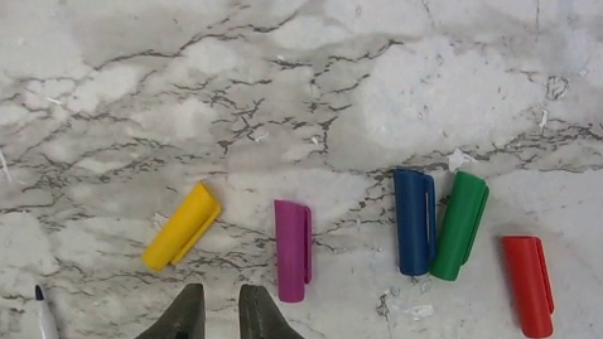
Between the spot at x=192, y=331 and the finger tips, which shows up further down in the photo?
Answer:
the spot at x=192, y=331
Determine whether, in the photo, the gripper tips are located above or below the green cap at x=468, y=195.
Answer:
below
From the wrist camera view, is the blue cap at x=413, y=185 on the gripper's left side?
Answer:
nope
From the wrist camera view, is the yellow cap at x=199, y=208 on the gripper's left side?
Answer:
yep
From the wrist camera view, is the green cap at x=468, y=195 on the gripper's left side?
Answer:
nope
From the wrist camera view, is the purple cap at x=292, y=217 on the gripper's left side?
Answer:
nope
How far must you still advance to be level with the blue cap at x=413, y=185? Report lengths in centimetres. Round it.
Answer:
5 cm
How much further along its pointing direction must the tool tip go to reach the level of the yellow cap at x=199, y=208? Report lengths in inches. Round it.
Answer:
2 in
